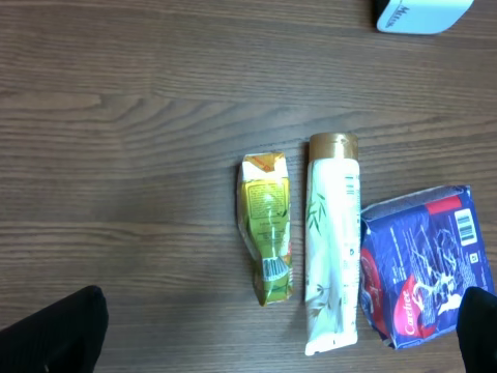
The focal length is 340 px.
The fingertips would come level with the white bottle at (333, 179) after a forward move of 8.2in.
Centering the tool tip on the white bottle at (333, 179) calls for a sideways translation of 2.1in right.
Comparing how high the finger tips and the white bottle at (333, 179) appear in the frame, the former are lower.
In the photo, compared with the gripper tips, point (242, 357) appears lower.
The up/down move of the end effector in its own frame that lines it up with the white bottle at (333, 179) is 2.2in down.
